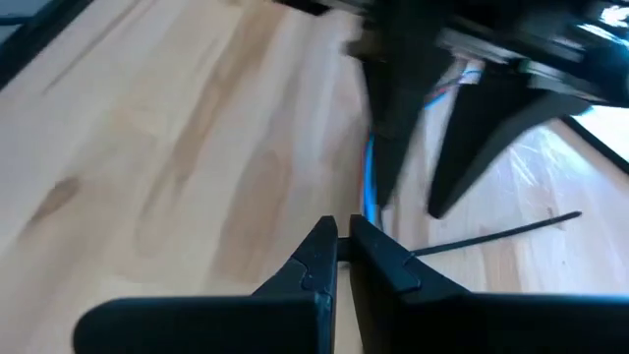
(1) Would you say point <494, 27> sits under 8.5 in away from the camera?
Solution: Yep.
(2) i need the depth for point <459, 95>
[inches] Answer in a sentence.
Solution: Its depth is about 6.7 in.
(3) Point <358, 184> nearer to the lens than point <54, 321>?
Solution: Nope.
